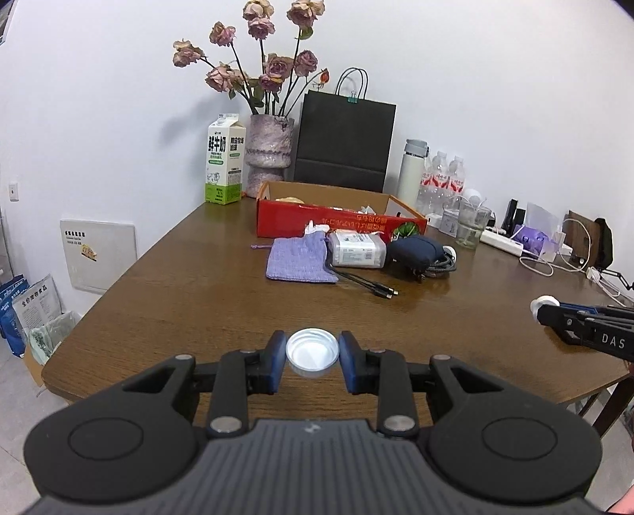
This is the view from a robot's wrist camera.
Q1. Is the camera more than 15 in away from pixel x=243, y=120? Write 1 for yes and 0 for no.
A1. 1

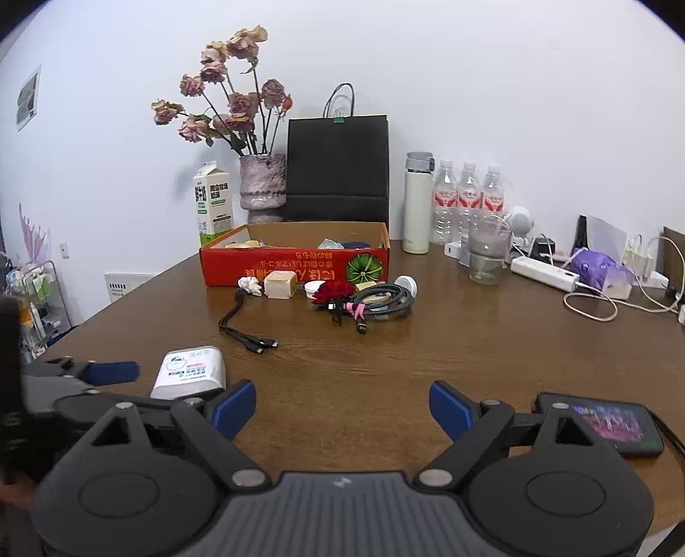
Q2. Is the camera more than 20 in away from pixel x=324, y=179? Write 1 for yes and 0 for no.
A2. 1

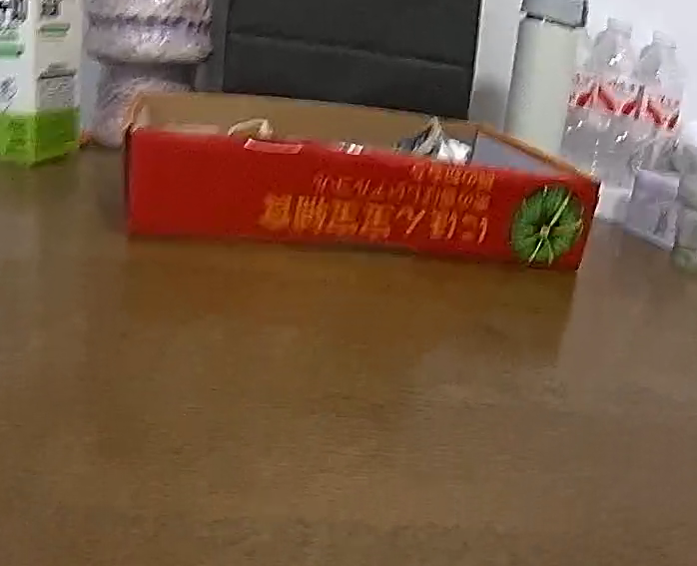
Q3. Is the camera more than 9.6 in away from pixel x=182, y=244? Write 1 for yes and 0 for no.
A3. 1

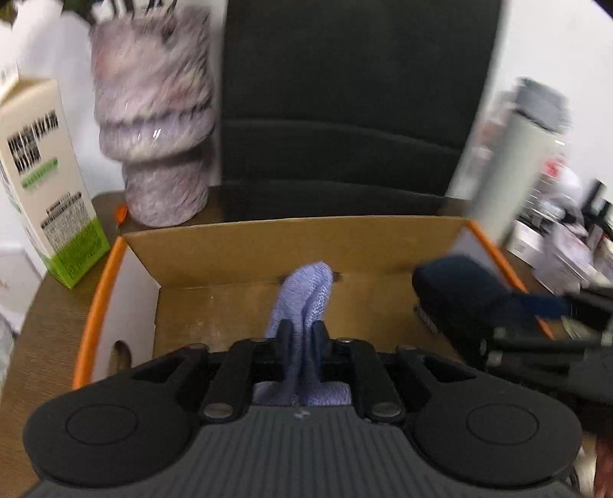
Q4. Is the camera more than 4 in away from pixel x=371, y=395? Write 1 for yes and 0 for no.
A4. 0

